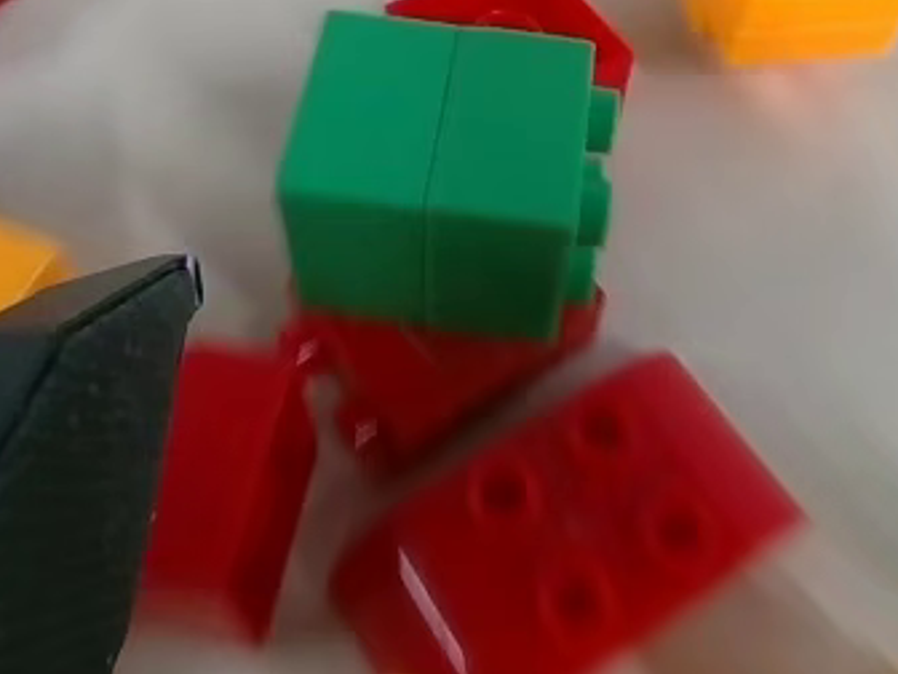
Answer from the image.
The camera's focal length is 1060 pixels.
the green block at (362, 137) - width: 0.7in
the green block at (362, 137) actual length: 1.6in
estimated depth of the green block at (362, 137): 5.2in
